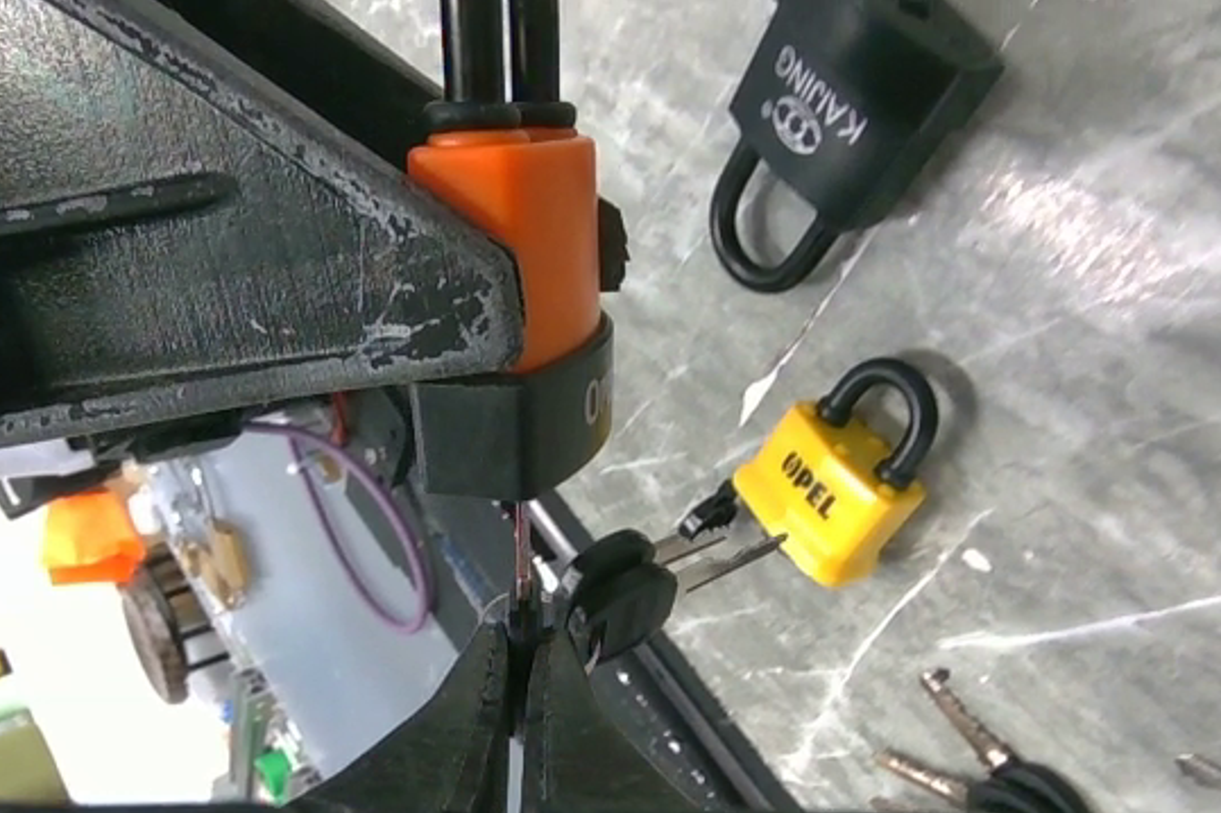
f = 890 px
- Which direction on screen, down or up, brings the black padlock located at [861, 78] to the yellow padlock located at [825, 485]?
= down
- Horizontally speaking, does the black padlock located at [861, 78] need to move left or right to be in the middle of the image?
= left
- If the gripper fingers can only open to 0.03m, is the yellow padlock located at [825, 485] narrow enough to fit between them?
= no
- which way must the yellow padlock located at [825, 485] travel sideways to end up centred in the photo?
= left
